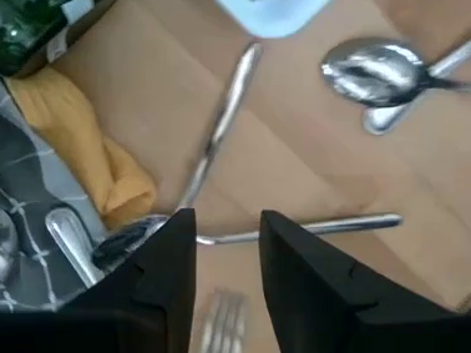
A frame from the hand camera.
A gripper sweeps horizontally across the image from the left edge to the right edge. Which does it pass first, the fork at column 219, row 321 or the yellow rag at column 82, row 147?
the yellow rag
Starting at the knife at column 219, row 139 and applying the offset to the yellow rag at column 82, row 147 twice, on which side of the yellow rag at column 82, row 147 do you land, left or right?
left
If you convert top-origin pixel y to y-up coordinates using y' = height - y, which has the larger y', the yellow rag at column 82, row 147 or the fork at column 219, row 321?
the yellow rag
